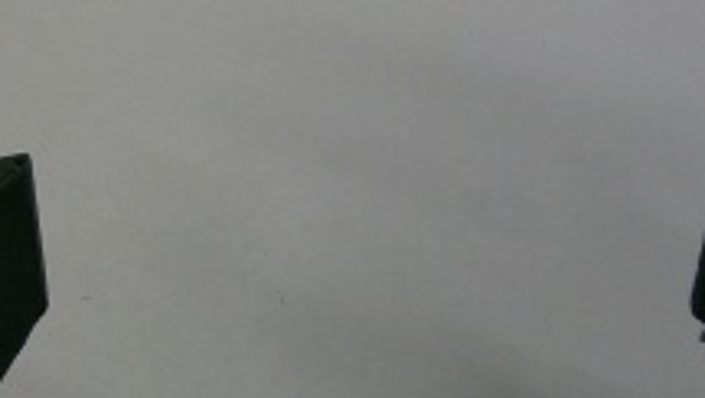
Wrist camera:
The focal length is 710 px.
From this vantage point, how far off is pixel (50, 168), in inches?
About 6.2 in.
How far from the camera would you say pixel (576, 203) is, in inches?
The depth is 6.0 in.
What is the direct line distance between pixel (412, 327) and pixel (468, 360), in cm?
Best guess: 1.2 cm.
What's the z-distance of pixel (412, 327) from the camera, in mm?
It's roughly 139 mm from the lens.
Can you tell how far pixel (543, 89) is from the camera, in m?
I'd estimate 0.170 m.
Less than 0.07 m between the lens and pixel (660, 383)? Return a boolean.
False
